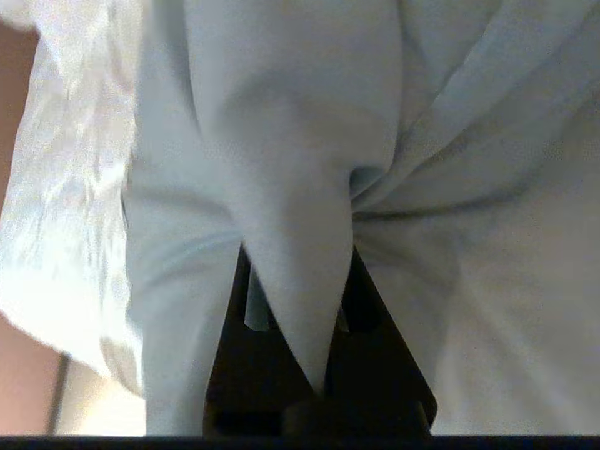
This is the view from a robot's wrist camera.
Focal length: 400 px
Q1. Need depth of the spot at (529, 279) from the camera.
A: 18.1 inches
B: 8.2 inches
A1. B

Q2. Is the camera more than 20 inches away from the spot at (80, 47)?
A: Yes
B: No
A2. A

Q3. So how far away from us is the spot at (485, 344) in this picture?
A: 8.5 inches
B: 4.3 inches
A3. A

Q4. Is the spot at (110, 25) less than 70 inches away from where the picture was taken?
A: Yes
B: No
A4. A

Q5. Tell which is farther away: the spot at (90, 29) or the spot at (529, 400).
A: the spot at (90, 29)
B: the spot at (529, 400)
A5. A

